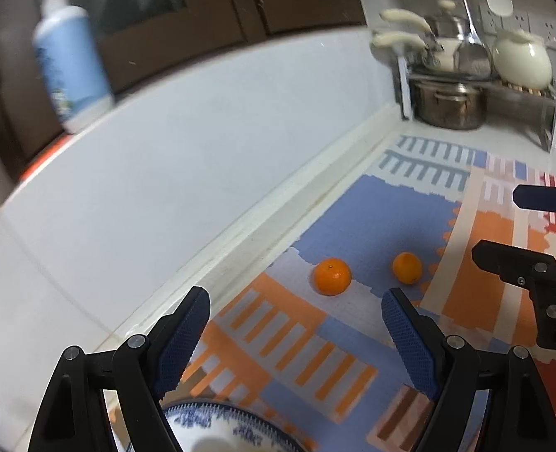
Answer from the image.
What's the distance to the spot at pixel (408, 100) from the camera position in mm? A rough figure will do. 498mm.
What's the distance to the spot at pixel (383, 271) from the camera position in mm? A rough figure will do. 266mm.
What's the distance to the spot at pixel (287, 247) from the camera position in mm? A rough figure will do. 337mm.
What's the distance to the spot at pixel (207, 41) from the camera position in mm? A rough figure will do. 267mm.
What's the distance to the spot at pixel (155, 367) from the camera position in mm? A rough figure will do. 64mm.
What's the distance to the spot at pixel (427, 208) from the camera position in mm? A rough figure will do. 313mm.
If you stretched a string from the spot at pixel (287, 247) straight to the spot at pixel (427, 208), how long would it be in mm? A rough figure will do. 205mm.
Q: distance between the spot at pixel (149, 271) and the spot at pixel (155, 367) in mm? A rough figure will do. 214mm.
